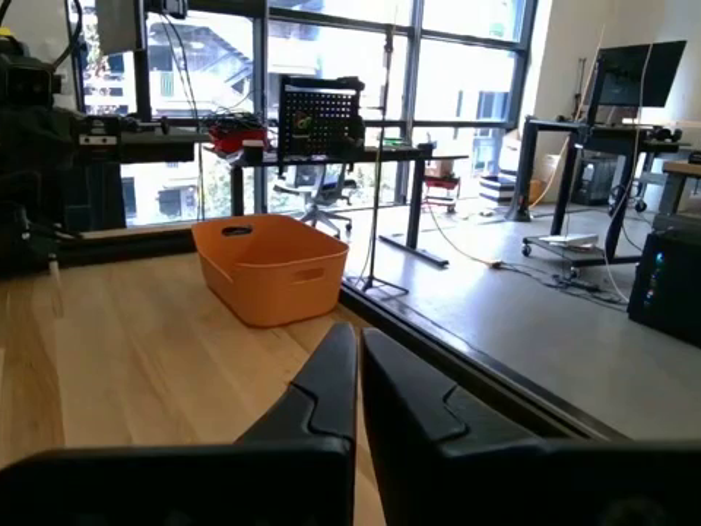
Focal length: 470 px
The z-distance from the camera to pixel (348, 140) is 265 cm.
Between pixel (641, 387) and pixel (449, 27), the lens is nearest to pixel (641, 387).
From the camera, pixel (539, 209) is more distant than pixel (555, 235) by 112 cm.
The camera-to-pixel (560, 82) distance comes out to 520 cm.
